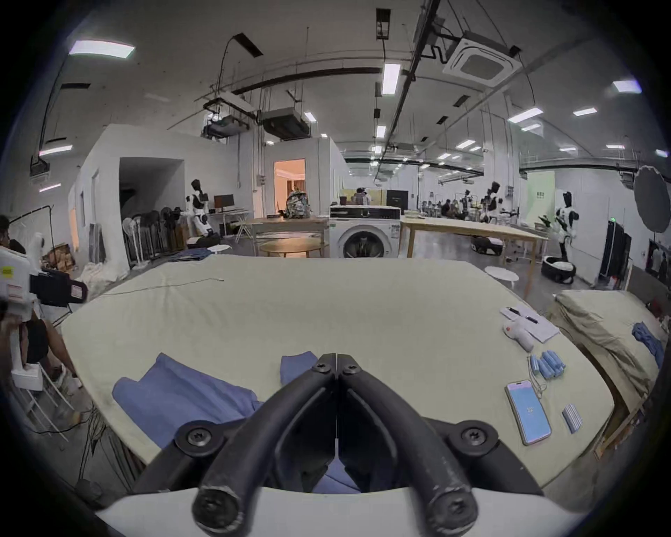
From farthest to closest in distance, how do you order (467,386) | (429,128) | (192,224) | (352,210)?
(429,128), (192,224), (352,210), (467,386)

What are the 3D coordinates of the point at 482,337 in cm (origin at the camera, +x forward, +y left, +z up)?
(43.3, -40.7, -19.3)

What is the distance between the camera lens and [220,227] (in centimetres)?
522.7

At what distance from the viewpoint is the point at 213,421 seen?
239mm

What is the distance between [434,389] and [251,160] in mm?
6947

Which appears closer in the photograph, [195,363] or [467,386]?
[467,386]

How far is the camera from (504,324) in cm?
46.3

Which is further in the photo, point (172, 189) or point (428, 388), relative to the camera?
point (172, 189)

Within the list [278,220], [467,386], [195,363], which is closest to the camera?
[467,386]

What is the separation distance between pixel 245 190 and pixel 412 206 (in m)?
6.551

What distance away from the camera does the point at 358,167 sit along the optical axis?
7.807 m

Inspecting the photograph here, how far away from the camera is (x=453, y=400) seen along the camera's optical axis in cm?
28.0

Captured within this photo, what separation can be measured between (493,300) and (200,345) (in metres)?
0.998

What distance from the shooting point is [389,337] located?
0.486m

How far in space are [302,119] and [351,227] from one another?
5.510 metres

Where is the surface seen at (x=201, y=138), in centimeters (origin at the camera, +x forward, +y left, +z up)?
(400.7, 383.3, 369.3)

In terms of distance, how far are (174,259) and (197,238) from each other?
2.952 m

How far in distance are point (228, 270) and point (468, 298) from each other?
1120mm

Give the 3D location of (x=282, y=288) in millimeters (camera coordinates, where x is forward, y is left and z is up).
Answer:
(766, 210, -81)

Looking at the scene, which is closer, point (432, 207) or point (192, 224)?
point (192, 224)

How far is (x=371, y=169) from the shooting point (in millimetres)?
7717

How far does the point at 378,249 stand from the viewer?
167.1cm

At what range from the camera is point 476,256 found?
349.5 centimetres
